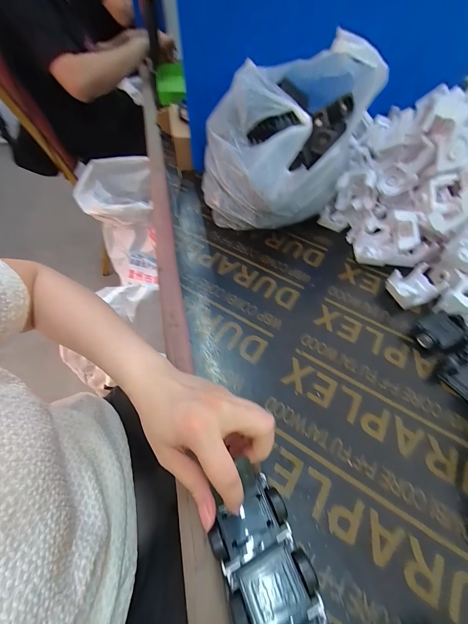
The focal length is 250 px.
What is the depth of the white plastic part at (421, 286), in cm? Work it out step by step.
Endpoints: (386, 290), (449, 273)
Real size ≈ 9.5 cm
Apparent size = √((449 - 386)² + (290 - 273)²) = 65 px
Distance = focal length · real size / apparent size = 250 · 9.5 / 65 = 36.5 cm
